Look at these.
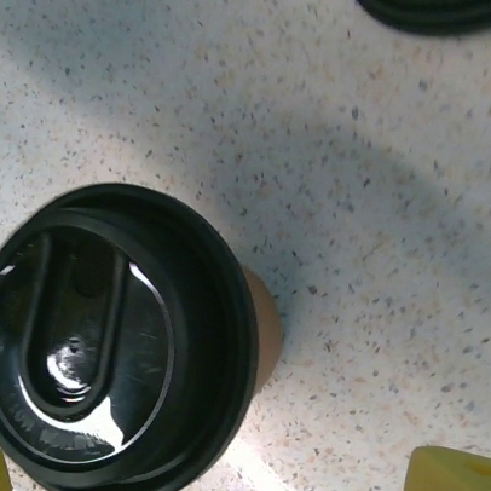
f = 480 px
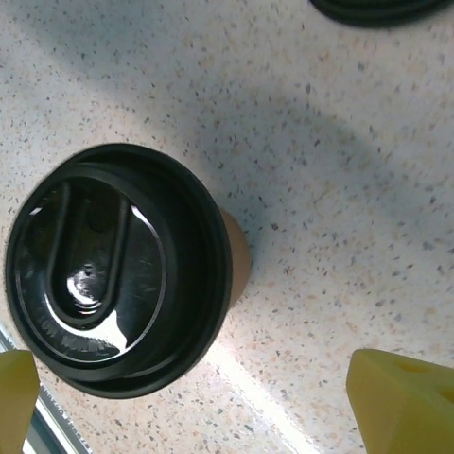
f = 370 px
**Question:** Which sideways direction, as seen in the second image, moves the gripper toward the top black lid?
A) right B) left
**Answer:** B) left

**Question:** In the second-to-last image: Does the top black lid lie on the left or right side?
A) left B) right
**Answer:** A) left

